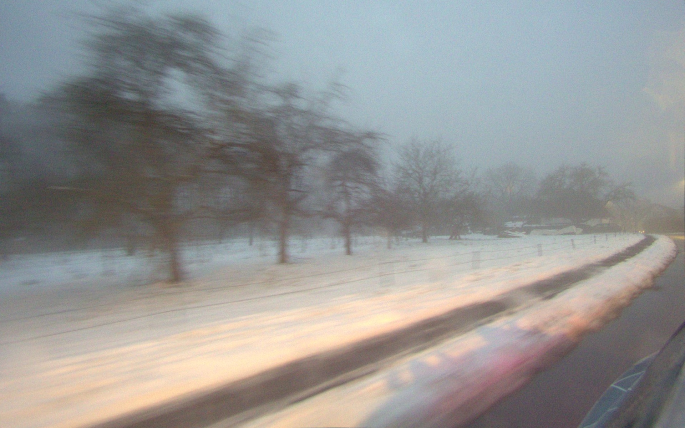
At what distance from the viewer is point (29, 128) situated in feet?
28.9

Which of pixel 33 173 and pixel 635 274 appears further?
pixel 33 173

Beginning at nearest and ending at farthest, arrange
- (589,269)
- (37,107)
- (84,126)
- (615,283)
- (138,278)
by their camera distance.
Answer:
(615,283)
(37,107)
(589,269)
(84,126)
(138,278)

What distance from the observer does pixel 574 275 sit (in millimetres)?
7871

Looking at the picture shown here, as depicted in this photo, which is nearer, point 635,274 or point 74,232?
point 74,232

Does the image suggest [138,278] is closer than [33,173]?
No

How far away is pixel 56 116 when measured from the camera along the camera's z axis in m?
7.51

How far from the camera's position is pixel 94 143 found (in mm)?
10800

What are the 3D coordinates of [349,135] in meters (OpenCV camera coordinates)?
(0.40, -2.49, 12.26)

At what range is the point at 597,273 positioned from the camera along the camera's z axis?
822 cm

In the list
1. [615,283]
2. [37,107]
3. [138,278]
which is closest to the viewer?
[615,283]

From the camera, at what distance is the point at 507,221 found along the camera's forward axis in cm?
5297

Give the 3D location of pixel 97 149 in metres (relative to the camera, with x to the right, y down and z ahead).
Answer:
(-6.72, -1.62, 9.89)

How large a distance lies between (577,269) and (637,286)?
1.84 metres

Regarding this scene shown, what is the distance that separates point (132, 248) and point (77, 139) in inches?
181

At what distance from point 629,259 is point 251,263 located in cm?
1357

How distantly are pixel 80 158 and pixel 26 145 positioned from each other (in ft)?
3.80

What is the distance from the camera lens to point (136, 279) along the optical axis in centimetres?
1173

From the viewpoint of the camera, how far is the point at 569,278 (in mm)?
7542

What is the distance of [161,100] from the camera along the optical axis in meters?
2.61

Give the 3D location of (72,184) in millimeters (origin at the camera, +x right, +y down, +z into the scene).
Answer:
(-7434, -681, 9925)

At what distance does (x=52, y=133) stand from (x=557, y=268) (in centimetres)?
1334

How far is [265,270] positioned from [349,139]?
6.09 m
